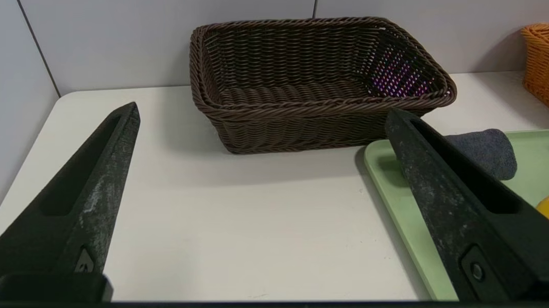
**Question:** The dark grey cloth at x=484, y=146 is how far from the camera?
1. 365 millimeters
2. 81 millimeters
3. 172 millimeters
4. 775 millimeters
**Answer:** 1

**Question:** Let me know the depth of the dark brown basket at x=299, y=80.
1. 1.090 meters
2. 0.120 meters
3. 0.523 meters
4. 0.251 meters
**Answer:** 3

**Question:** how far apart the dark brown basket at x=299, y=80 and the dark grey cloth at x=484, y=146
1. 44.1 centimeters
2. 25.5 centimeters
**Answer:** 2

